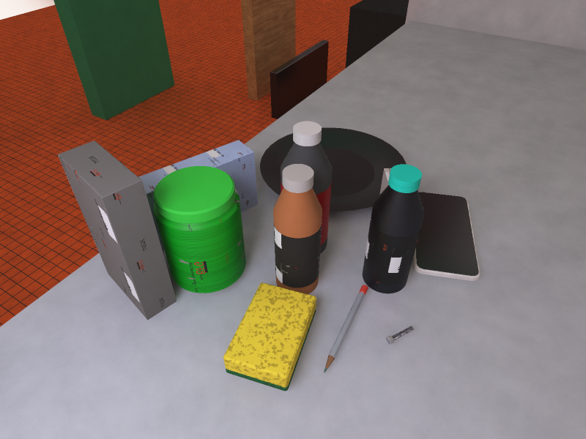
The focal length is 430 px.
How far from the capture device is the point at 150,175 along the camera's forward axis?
51.7 cm

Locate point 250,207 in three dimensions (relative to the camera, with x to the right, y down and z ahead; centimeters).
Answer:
(-6.1, -1.7, 60.9)

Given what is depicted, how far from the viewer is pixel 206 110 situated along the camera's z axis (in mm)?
2749

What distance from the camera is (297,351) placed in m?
0.411

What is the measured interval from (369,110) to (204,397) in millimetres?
616

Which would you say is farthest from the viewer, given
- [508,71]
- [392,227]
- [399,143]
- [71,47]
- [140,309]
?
[71,47]

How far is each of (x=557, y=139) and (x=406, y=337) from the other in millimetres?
526

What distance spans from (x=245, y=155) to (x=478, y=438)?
1.292 ft

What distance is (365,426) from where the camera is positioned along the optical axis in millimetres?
382

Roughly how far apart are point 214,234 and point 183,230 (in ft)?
0.103

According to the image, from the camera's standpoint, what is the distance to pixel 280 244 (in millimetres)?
447

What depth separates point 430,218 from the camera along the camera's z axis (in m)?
0.581

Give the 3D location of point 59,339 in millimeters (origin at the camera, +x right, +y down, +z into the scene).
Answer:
(-244, 125, 450)

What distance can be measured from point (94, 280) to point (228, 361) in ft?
0.699

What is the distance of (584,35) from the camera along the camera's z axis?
1.058 m

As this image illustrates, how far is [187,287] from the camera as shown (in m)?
0.488

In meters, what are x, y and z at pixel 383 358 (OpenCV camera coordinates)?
(0.091, 0.140, 0.432)

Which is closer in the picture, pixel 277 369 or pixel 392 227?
pixel 277 369

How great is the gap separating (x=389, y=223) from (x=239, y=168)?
22.1 cm

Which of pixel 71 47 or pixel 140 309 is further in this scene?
pixel 71 47

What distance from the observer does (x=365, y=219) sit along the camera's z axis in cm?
59.3

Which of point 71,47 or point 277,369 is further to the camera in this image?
point 71,47

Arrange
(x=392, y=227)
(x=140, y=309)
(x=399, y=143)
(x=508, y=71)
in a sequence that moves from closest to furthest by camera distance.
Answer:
(x=392, y=227), (x=140, y=309), (x=399, y=143), (x=508, y=71)
